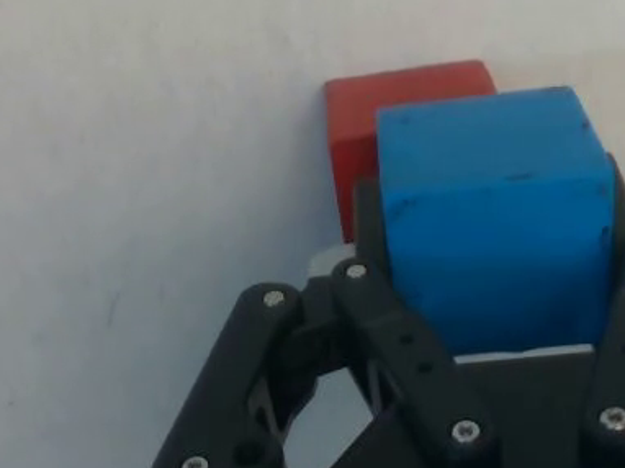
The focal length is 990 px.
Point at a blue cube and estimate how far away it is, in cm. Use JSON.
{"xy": [494, 257], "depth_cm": 19.6}
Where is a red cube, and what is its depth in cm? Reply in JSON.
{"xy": [354, 97], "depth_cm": 28.5}
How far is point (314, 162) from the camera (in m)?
0.317
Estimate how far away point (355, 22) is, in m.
0.293
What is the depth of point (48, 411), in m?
0.365
